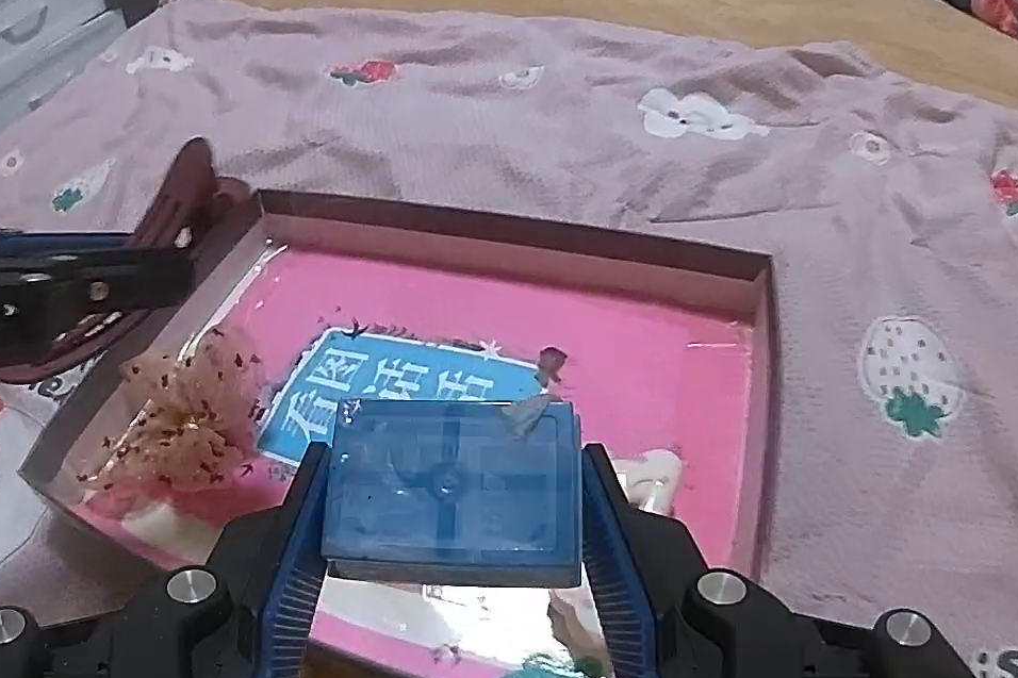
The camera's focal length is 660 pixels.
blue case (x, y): (x=452, y=491)
